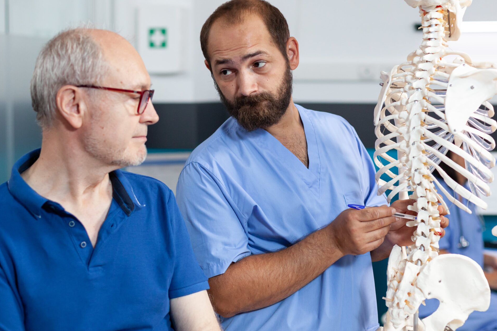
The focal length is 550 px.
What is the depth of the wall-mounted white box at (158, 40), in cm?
301.2
